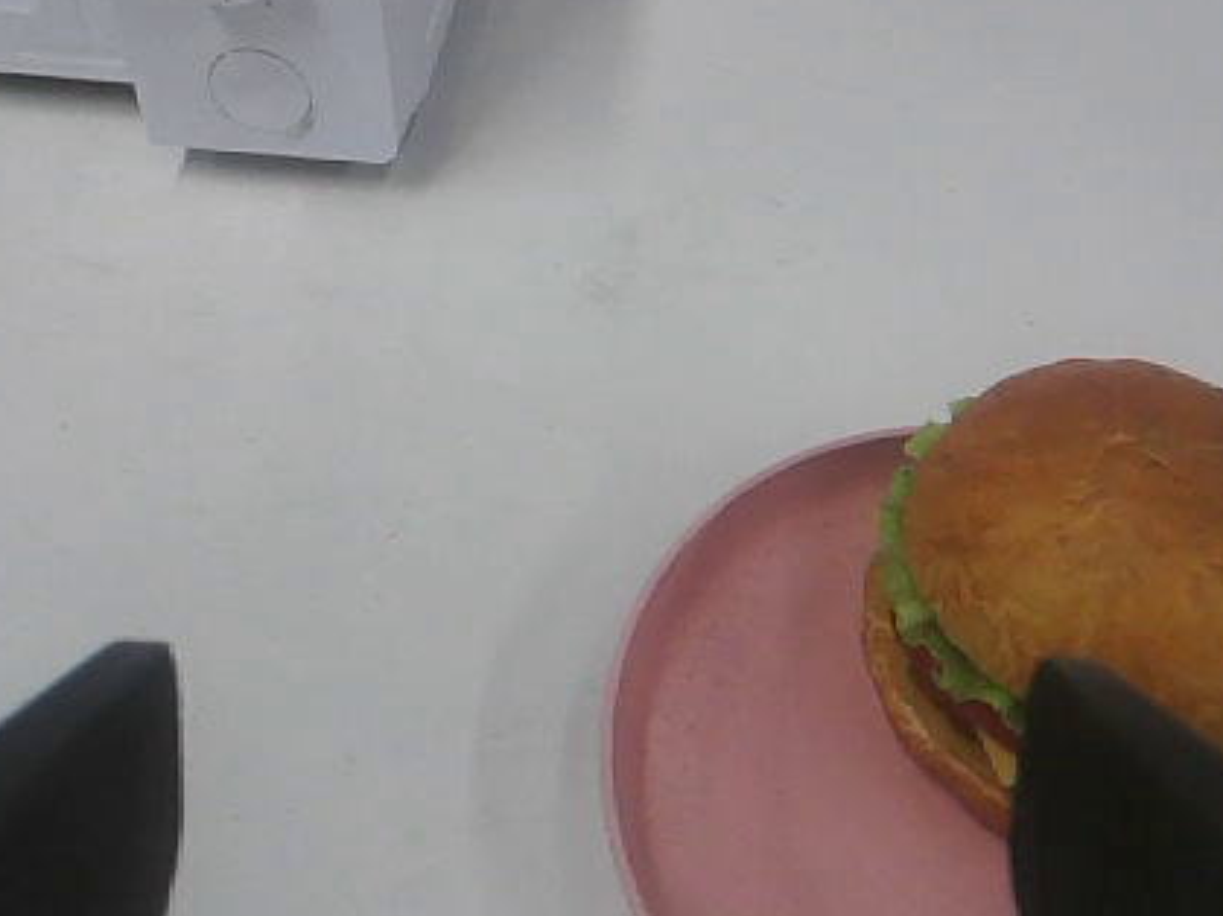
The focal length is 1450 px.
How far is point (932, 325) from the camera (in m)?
0.503
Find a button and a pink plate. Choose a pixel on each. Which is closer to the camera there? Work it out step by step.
Button: pixel (258, 91), depth ≈ 51.6 cm
Pink plate: pixel (824, 908), depth ≈ 35.7 cm
Depths: 35.7 < 51.6
Closer: pink plate
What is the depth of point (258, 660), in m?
0.409
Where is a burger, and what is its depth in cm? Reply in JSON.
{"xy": [1110, 511], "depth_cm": 32.0}
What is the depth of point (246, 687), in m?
0.403
